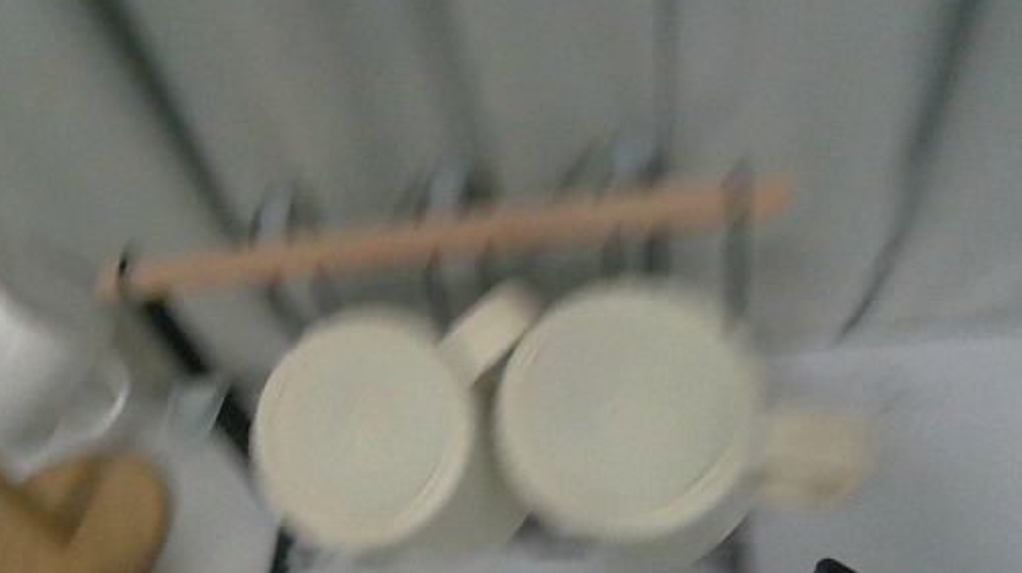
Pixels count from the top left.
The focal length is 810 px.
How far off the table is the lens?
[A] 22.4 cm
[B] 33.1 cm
B
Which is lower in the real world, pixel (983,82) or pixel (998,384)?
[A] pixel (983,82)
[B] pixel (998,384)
B
